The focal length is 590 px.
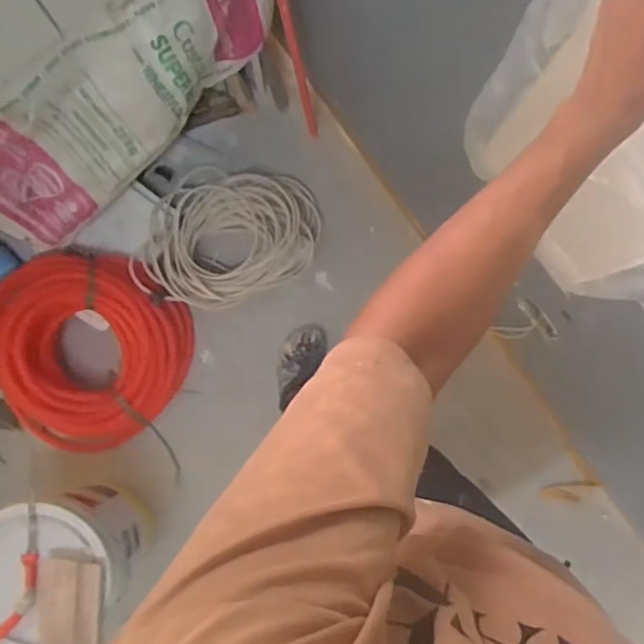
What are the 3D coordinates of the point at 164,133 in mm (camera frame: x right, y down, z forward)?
(-317, -376, 1210)

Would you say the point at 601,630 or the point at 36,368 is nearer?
the point at 601,630

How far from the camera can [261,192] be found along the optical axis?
1437 mm

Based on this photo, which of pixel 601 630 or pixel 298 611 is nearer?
pixel 298 611

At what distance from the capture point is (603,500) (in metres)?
1.432

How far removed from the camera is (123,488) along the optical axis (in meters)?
1.413

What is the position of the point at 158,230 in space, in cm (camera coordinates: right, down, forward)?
(-38.6, -21.4, 140.9)

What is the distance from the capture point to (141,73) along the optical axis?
1.054 m

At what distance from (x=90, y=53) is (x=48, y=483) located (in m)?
0.847

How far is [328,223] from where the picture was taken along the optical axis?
1492 mm

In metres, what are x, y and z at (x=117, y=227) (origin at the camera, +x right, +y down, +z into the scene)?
(-0.483, -0.221, 1.401)

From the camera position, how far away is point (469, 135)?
0.958m

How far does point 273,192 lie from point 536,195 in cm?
103.0

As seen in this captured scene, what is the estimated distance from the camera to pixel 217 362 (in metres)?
1.473

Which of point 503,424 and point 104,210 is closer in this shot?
point 104,210

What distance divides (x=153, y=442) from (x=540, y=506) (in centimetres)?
95.8

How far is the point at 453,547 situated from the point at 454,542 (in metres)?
0.010

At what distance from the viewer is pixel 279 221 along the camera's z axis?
4.758 ft

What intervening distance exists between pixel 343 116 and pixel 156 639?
1.395 metres

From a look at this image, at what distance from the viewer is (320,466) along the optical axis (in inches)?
12.77

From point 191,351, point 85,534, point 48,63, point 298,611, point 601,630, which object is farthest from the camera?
point 191,351

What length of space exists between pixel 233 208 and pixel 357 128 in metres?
0.355

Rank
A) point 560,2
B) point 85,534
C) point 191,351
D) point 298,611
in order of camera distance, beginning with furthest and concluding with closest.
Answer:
point 191,351 → point 85,534 → point 560,2 → point 298,611
